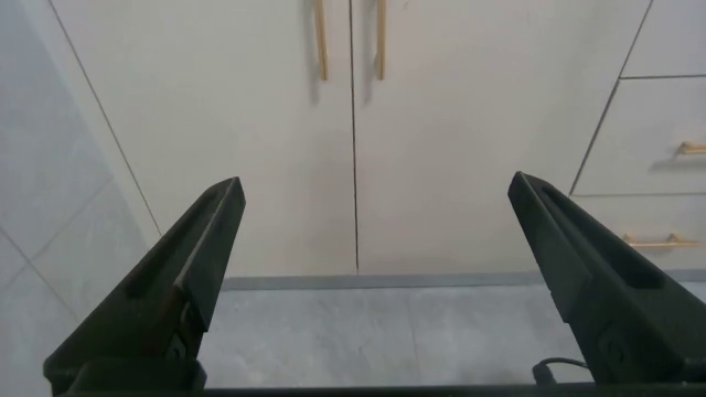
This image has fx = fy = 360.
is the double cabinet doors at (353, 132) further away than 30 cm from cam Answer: yes
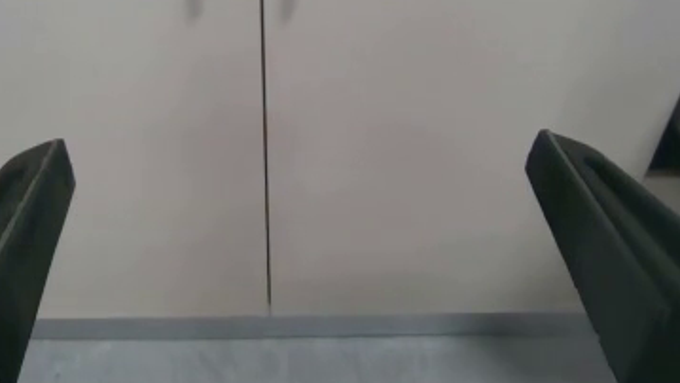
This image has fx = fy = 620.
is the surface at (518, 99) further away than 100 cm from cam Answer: no
